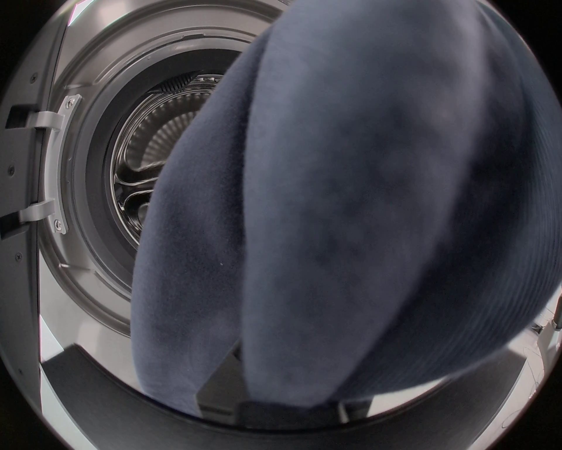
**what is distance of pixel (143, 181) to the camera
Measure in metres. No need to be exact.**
0.29 metres

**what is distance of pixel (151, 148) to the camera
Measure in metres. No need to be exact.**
0.28 metres

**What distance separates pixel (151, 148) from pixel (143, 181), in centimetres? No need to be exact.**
8 centimetres

